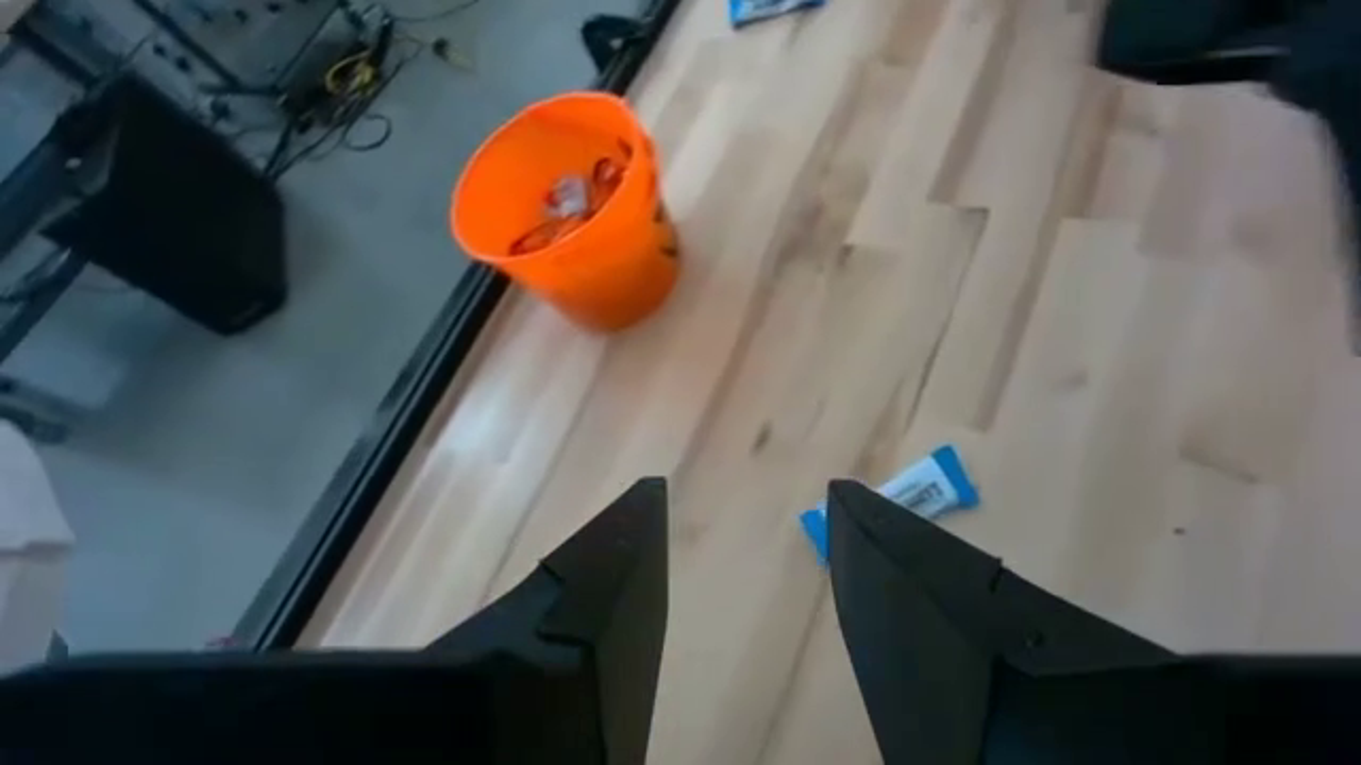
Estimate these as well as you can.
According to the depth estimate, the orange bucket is 0.46 metres from the camera.
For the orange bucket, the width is 0.16 metres.
